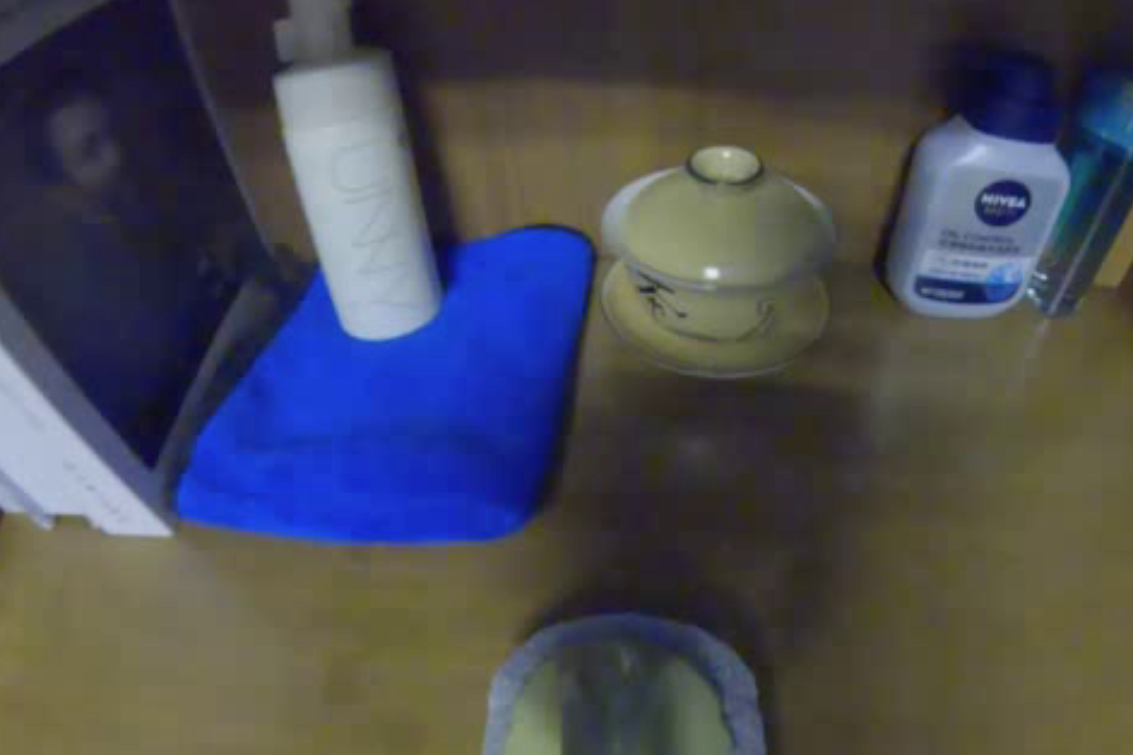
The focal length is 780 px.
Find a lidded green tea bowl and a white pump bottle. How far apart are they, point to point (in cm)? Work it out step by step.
Lidded green tea bowl: pixel (718, 239), depth ≈ 23.5 cm
White pump bottle: pixel (352, 174), depth ≈ 23.0 cm
Gap in the image plane ≈ 12.8 cm
Depth gap = 23.5 - 23.0 = 0.5 cm
Distance = √(gap in the image plane² + depth gap²) = √(12.8² + 0.5²) = 12.8 cm
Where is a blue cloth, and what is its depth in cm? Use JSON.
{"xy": [412, 402], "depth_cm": 25.3}
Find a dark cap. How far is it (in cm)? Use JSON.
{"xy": [1013, 99], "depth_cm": 21.2}
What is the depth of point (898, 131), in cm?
25.9
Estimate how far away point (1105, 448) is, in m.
0.265
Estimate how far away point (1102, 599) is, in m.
0.227
